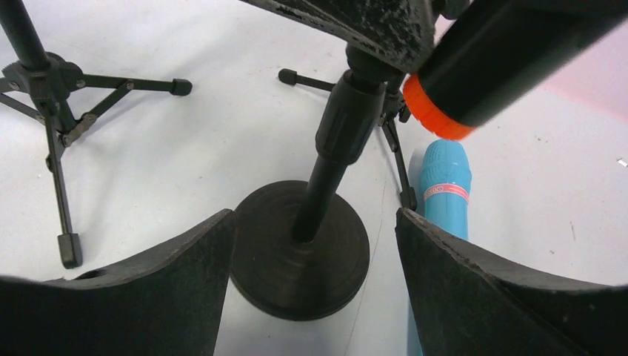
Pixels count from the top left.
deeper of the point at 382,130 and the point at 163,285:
the point at 382,130
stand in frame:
yes
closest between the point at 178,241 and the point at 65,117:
the point at 178,241
